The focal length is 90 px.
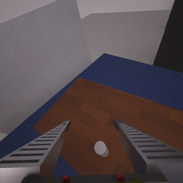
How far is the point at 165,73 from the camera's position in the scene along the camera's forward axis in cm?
41.0

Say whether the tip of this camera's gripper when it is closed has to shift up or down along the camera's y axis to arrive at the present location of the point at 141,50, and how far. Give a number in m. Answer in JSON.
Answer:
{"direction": "up", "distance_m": 0.922}

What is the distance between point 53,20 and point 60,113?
474 millimetres

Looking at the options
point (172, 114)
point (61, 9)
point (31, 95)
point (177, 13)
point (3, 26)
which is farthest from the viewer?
point (177, 13)

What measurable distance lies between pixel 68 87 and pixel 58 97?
0.07m

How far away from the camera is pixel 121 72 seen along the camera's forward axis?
0.47 meters

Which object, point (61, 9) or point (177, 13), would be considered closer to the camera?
point (61, 9)

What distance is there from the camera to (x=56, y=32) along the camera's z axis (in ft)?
1.66

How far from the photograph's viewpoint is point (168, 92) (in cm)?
35.2

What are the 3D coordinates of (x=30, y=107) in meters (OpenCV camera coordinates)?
(-0.389, 0.101, 0.587)

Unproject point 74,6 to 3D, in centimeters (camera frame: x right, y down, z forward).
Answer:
(-9.7, -47.7, 51.9)

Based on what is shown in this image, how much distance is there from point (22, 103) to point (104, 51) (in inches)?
85.59

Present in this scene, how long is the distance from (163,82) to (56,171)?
503 millimetres

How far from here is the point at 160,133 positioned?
27.9 centimetres

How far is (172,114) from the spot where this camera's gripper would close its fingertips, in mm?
306

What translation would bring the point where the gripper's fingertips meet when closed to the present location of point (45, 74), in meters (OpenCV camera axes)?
(-0.284, -0.156, 0.412)

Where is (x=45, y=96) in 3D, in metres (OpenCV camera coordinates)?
(-0.316, 0.032, 0.629)

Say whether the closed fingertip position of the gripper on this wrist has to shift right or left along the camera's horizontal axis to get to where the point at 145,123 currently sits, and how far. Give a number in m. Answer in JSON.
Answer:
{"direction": "right", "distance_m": 0.178}

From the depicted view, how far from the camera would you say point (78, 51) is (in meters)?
0.67

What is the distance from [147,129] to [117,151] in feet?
0.38

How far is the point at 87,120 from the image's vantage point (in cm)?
35.3

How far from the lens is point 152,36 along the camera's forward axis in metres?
2.24

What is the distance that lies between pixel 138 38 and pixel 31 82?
268.4 cm

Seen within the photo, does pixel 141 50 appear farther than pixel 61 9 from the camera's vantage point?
Yes

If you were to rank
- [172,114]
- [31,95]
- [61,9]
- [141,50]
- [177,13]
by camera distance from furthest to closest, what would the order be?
[141,50], [177,13], [31,95], [61,9], [172,114]

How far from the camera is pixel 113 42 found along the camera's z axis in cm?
247.2

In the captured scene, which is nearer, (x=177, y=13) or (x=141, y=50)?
(x=177, y=13)
